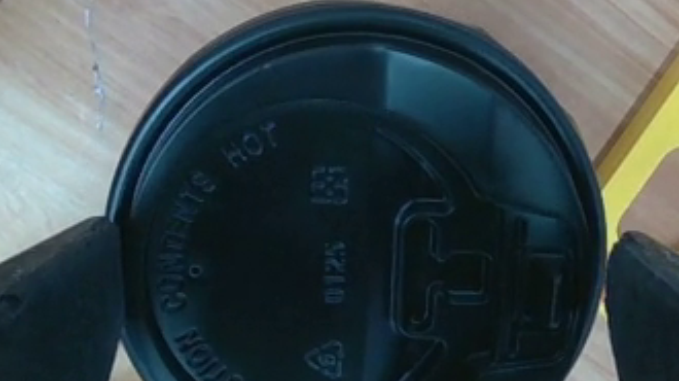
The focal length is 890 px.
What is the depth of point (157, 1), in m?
0.253
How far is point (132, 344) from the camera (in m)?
0.147
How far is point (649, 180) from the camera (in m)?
0.270
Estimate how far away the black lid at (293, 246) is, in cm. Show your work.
Real size ≈ 7.9 cm
Endpoints: (124, 246), (603, 246)
Size in pixels = 603 − 124 = 479 px
Distance = focal length × real size / size in pixels = 890 × 7.9 / 479 = 14.7 cm
